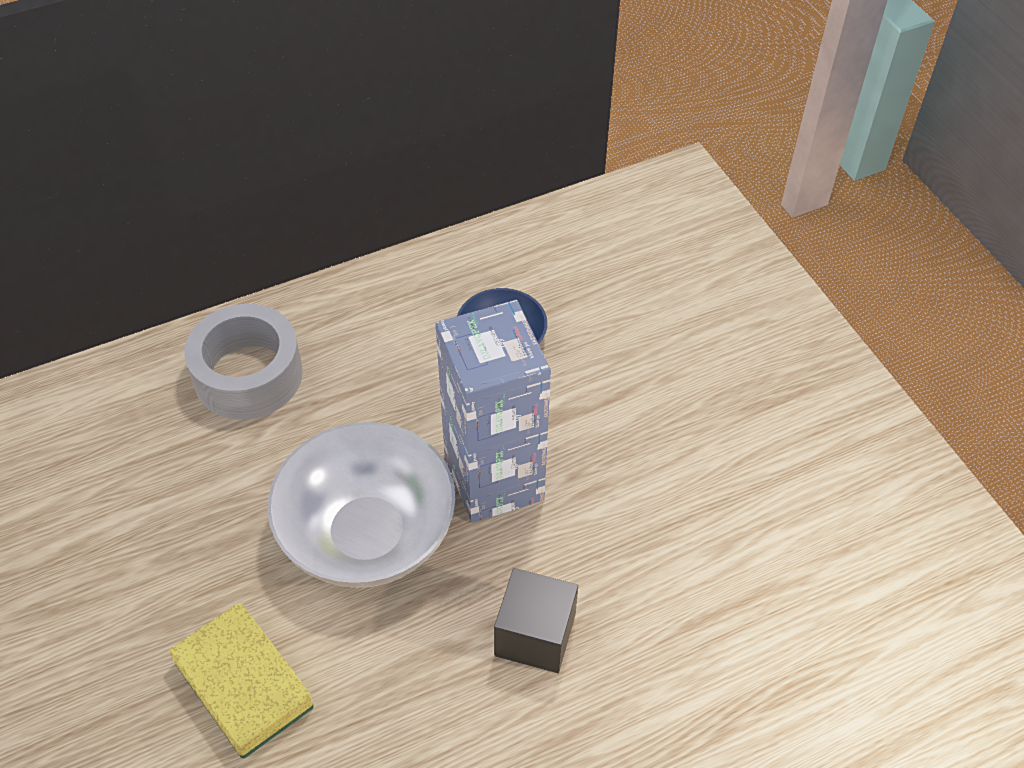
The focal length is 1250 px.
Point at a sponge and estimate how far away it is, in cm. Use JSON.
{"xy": [241, 679], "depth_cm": 103.9}
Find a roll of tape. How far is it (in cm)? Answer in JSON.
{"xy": [234, 336], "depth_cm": 126.9}
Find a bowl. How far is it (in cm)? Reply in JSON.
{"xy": [361, 504], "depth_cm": 116.9}
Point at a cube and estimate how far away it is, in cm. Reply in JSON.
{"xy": [535, 620], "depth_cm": 104.0}
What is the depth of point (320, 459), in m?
1.17
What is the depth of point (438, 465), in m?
1.15
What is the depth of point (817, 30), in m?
3.10
